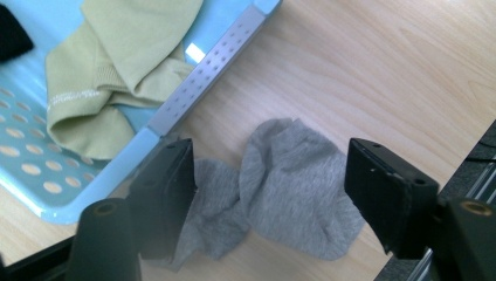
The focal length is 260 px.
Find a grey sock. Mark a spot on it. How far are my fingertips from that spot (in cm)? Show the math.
Where the fingertips would meet: at (267, 155), depth ≈ 11.2 cm
Grey sock: at (300, 211), depth ≈ 19.2 cm
Forward = object depth − fingertip depth = 19.2 − 11.2 = 8.0 cm
Right of the fingertips ≈ 3.1 cm
Down from the fingertips ≈ 4.7 cm
Distance = √(forward² + right² + down²) = √(8.0² + 3.1² + 4.7²) = 9.8 cm
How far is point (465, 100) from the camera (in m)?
0.211
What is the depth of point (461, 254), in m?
0.052
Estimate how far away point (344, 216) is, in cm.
19.8
